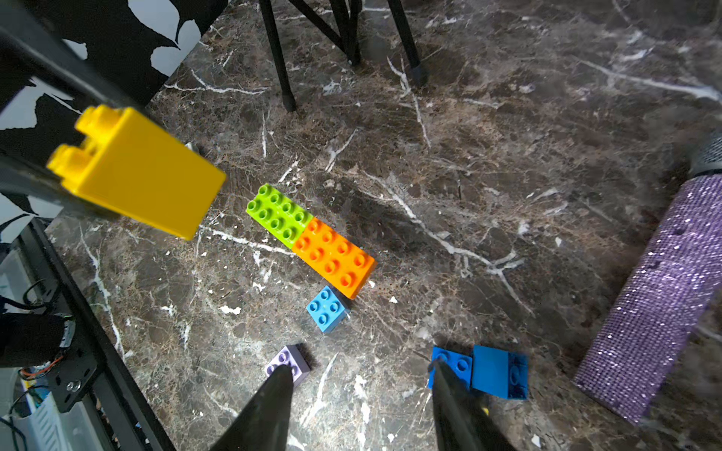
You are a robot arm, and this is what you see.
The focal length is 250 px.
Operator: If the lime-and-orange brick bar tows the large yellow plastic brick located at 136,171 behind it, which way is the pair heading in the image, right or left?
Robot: right
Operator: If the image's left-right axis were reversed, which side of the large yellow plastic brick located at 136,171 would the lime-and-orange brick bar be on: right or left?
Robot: left
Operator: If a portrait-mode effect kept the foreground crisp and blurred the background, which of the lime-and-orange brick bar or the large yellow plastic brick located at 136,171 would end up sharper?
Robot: the large yellow plastic brick
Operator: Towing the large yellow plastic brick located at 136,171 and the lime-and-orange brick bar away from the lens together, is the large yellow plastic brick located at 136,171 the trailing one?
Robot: yes
